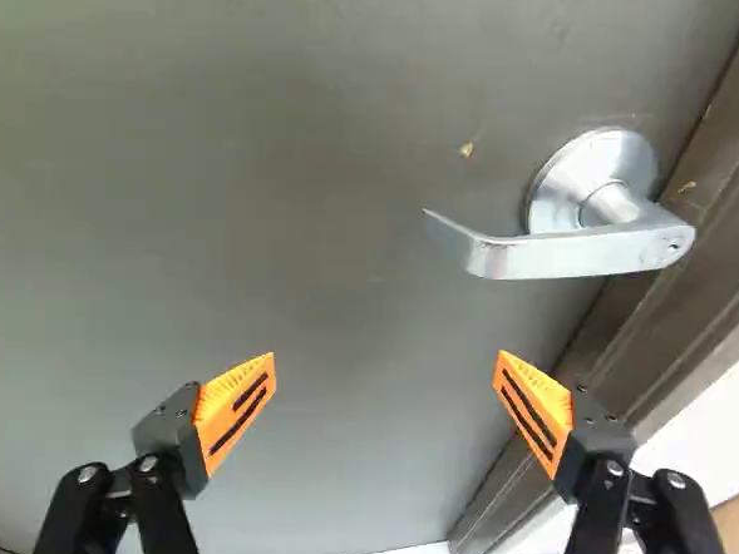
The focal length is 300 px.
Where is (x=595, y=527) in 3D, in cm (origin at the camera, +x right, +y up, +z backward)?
(6.6, -7.3, -8.0)

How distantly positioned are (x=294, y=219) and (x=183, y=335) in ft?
0.451

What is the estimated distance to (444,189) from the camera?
0.193m

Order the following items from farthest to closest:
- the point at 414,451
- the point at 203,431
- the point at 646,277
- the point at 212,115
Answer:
the point at 414,451
the point at 646,277
the point at 212,115
the point at 203,431

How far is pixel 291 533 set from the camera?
0.562 m

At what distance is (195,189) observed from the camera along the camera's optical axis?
0.177 meters

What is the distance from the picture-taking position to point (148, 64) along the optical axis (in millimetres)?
142

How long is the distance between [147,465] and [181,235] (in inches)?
5.37

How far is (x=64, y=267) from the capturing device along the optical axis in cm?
19.6

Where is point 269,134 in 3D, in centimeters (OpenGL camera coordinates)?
(-5.3, 7.6, -16.5)

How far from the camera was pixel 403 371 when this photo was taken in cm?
29.7

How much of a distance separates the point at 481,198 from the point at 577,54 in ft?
0.281

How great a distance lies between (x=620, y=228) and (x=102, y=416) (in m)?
0.449

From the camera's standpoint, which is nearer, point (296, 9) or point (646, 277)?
point (296, 9)

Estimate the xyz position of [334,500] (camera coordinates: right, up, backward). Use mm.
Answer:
(-59, -378, -485)

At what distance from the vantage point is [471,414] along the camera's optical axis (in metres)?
0.364

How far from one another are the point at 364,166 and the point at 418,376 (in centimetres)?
21.7

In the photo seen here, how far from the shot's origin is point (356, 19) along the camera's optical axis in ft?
0.464

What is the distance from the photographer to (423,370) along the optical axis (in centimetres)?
30.0

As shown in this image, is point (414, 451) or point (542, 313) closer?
point (542, 313)

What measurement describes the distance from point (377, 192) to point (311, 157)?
0.043 meters

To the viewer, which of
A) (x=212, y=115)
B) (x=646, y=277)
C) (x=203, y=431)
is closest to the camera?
(x=203, y=431)

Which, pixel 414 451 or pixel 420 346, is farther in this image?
pixel 414 451
